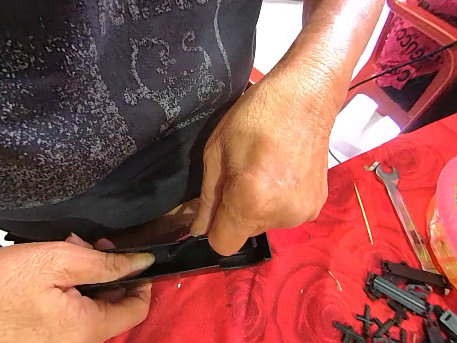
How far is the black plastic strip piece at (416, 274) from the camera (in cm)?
17.5
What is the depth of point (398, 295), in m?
0.17
